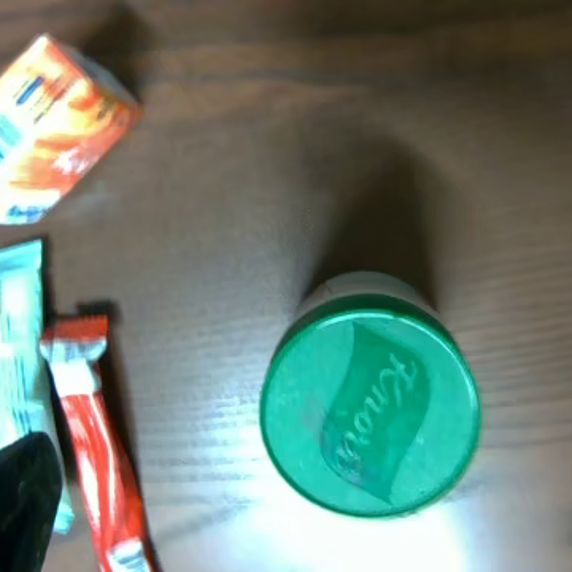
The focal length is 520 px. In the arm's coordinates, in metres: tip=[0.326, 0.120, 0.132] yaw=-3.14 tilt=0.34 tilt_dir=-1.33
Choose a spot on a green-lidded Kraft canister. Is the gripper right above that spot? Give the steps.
Green-lidded Kraft canister: pixel (371, 417)
Where the gripper would land: (324, 385)
Offset right in the picture ≈ 0.013 m
Offset up in the picture ≈ -0.009 m
Picture right, in the arm's axes = (cos(yaw), sin(yaw)) = (cos(-3.14), sin(-3.14)) = (-1.000, -0.002)
Picture up, in the arm's axes = (-sin(yaw), cos(yaw)) = (0.002, -1.000)
Move = offset right · picture right + offset up · picture up = 0.013 · (-1.000, -0.002) + (-0.009) · (0.002, -1.000) = (-0.013, 0.009) m
Goal = tip + move = (0.326, 0.120) + (-0.013, 0.009) = (0.313, 0.129) m
Distance to move = √((-0.013)² + 0.009²) = 0.016 m
Lined up (within 0.02 m)? 0.016 < 0.02, so yes
